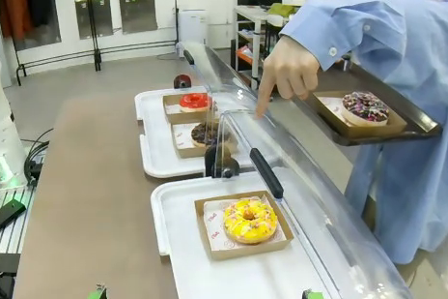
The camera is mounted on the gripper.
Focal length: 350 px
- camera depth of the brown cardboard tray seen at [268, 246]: 0.57 m.
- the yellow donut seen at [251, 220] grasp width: 0.09 m.
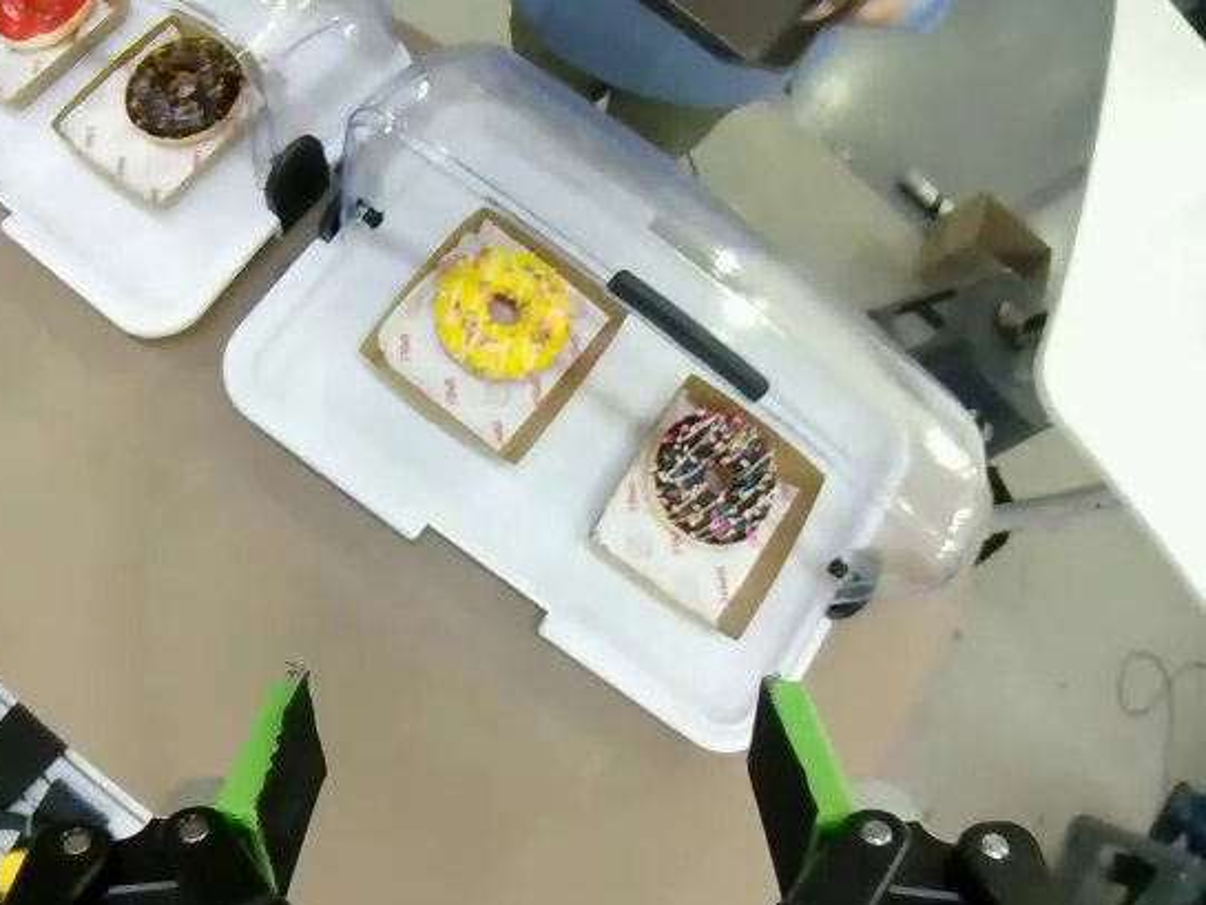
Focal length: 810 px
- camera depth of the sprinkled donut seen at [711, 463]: 0.54 m.
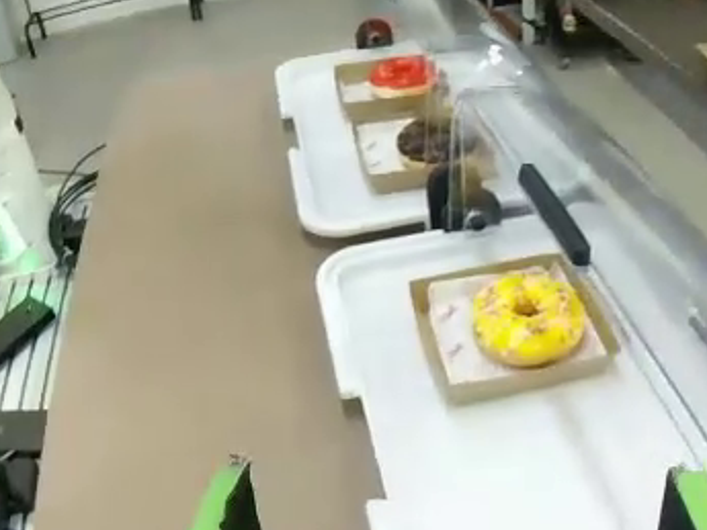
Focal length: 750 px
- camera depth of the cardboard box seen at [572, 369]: 0.57 m.
